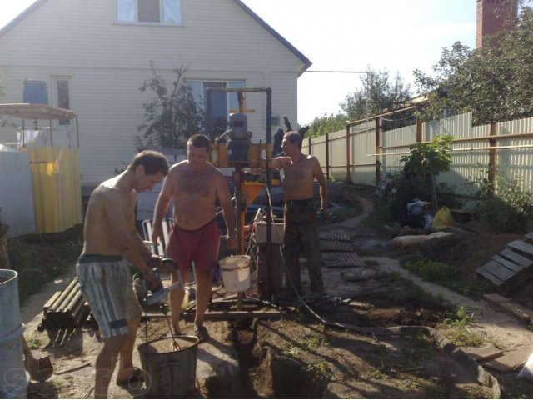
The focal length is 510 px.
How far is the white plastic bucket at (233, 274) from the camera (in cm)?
489.8
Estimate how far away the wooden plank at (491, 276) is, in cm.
669.5
